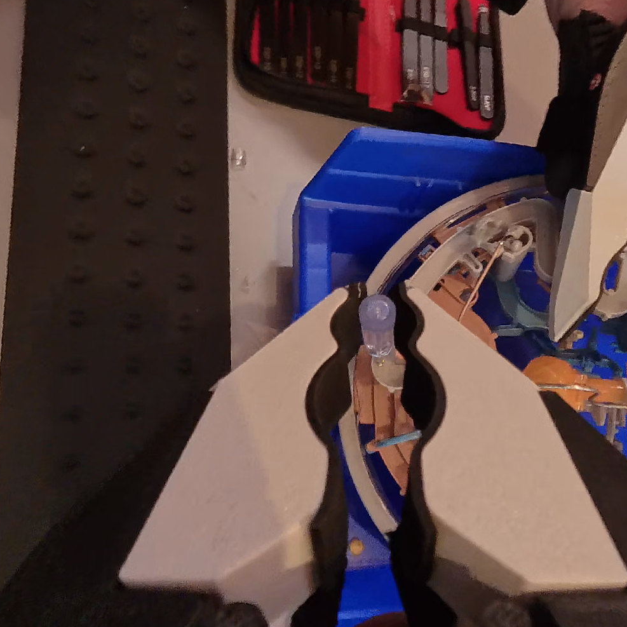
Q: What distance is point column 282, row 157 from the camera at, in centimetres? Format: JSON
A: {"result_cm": 32.6}
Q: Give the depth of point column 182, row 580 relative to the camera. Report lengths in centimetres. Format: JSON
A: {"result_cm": 6.4}
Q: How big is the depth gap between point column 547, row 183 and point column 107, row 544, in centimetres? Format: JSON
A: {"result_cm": 14.3}
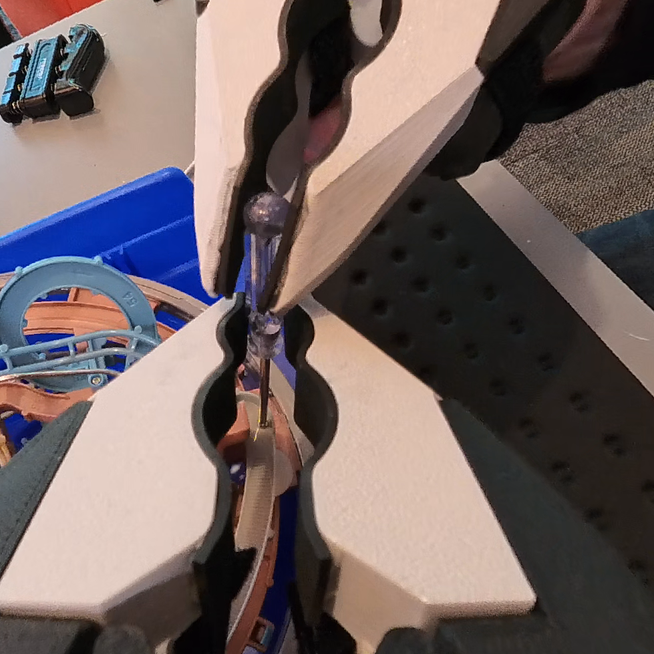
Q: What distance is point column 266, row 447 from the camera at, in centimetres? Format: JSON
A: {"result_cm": 17.3}
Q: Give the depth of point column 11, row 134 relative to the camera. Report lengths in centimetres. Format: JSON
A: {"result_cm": 40.8}
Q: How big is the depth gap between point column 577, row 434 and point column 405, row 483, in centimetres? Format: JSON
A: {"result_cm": 15.9}
